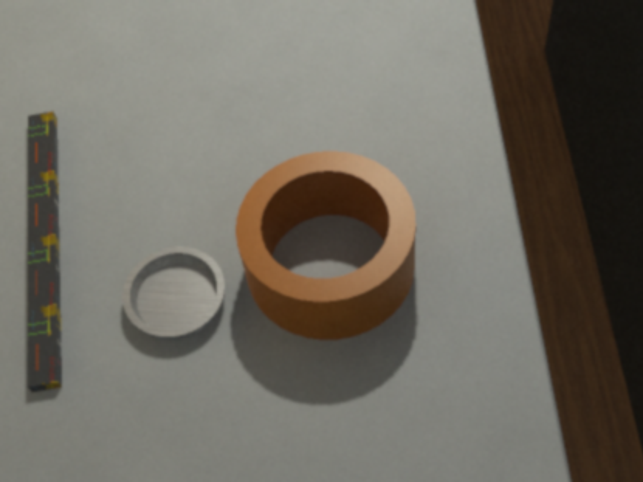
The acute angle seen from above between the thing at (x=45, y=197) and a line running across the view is 81°.
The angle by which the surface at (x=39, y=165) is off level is 0°.
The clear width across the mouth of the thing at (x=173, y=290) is 5.5 centimeters.
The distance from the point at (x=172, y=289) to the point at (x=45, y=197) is 11.7 centimeters.
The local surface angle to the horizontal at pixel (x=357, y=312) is 90°.
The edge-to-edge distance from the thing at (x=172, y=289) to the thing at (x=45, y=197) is 4.3 centimeters.
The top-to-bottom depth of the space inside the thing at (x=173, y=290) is 0.9 centimeters.
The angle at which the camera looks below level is 57°.
